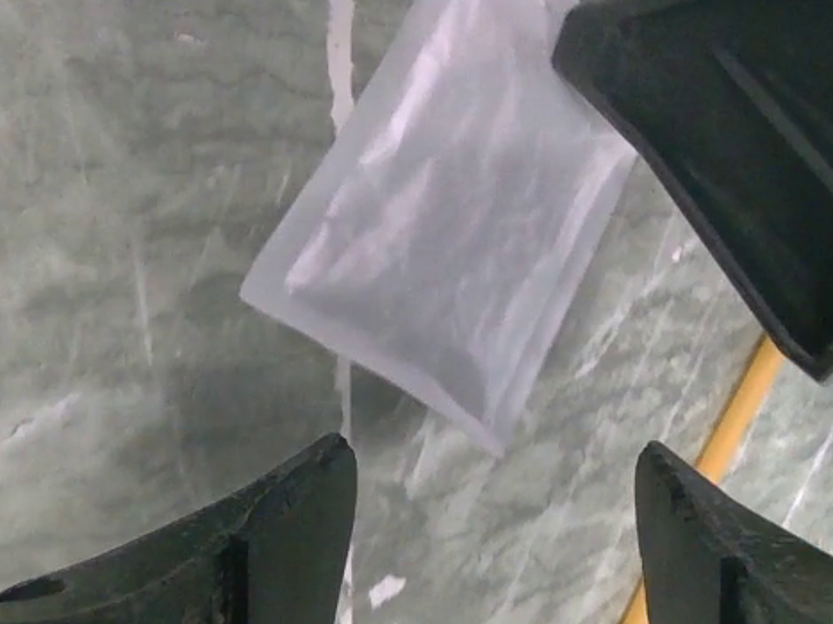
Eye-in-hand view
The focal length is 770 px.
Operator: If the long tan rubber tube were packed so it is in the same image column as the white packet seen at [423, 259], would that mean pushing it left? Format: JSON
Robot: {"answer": "yes"}
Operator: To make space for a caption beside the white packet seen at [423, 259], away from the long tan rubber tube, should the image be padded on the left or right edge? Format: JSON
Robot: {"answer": "left"}
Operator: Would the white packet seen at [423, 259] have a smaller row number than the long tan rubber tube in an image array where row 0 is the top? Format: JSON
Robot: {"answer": "yes"}
